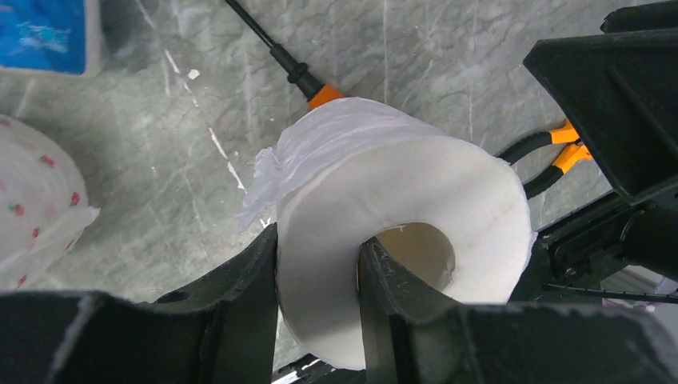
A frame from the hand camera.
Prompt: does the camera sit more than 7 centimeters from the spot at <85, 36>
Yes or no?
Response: Yes.

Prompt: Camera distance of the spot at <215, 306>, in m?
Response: About 0.067 meters from the camera.

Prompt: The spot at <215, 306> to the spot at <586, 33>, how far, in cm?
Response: 36.7 centimeters

